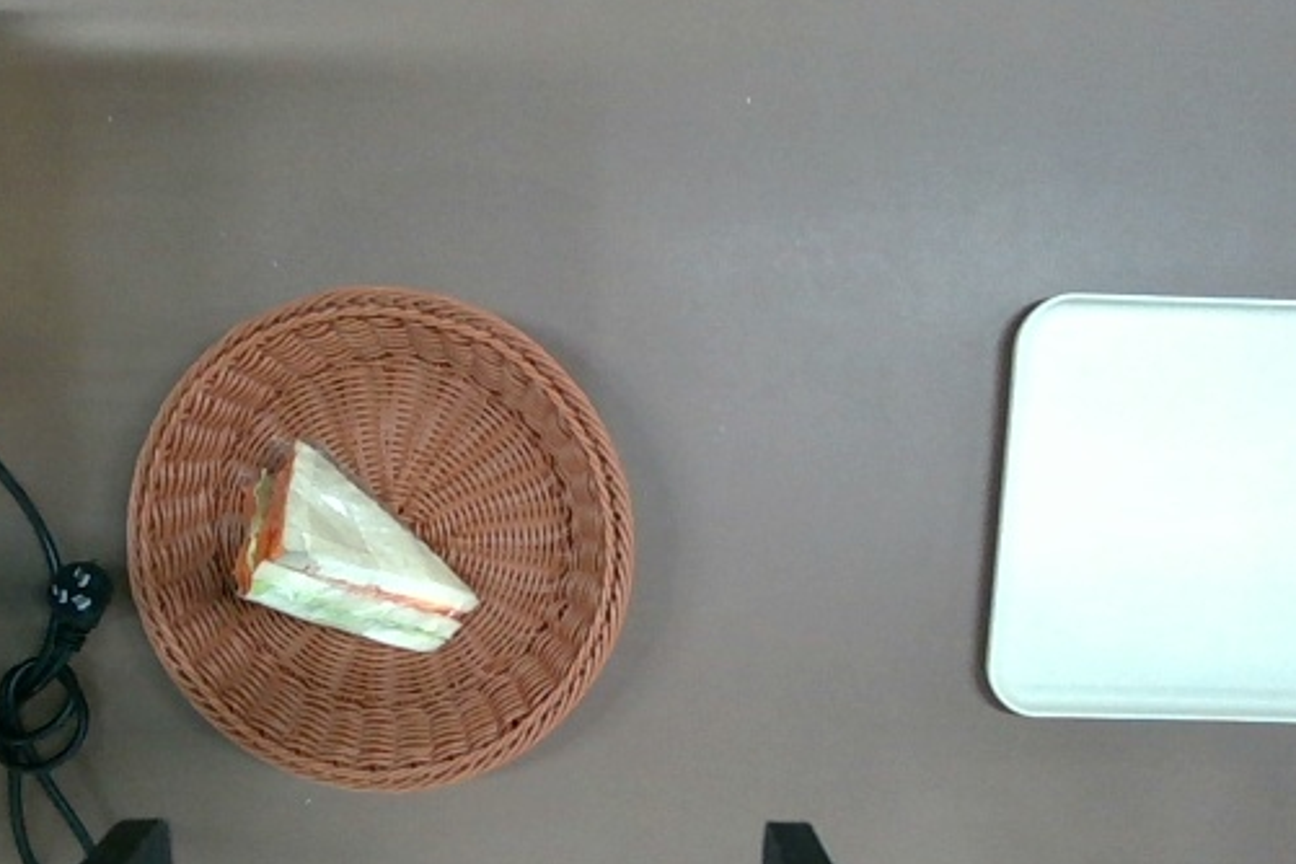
> After setting the jaws for the reddish-brown wicker basket at (415, 386) and then reaching for the sandwich, is the jaw gap too narrow or too wide?
too wide
> Were the sandwich exchanged with an item placed at the very middle of the picture, in which direction, right or left, would the item be carried?
left
> Hit the sandwich from its right side, as seen in the image: would it move toward the picture's middle?
no
